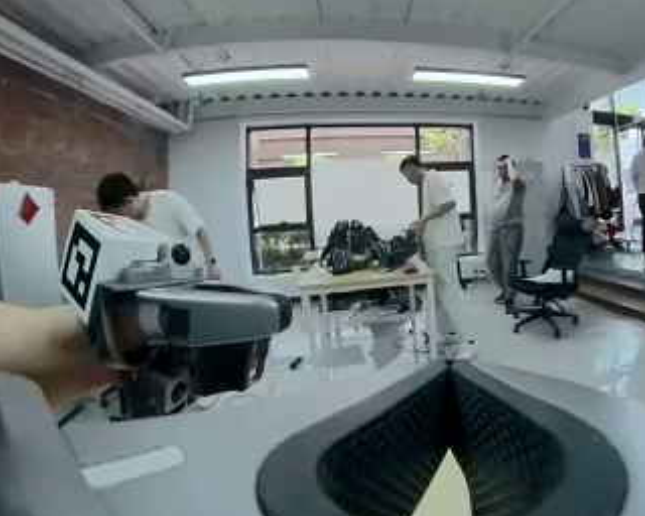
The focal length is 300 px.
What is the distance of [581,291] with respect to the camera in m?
2.774

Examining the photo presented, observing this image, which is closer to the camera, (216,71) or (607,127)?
(216,71)

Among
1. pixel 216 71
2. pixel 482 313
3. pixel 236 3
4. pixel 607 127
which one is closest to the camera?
pixel 236 3

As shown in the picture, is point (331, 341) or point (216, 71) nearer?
point (216, 71)

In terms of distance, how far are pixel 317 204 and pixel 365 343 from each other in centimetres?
246.1

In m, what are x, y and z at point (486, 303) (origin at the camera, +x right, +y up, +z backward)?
(1.926, -0.612, -3.325)

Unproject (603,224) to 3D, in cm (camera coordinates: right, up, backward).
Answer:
(452.0, 41.6, -353.2)

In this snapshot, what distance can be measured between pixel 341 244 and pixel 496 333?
1.677m

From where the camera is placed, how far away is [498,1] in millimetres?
1601

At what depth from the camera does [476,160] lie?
4.173 meters

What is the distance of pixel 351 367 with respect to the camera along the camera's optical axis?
2.585m

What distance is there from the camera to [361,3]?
1976 mm

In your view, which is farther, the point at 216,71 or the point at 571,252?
the point at 216,71

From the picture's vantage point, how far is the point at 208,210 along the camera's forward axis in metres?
4.751

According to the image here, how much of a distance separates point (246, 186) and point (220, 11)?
2.716m

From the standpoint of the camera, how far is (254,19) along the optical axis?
7.502 ft

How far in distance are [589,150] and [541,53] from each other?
2956 mm

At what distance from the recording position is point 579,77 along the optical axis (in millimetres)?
2529

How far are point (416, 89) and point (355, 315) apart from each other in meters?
3.169

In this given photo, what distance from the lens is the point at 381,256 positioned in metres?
2.532

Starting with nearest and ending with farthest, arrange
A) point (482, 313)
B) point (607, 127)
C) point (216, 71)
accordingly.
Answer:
point (216, 71) → point (482, 313) → point (607, 127)

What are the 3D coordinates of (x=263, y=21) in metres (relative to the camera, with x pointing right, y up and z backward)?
(-0.666, 1.958, -2.289)

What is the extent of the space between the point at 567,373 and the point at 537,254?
2.867 meters
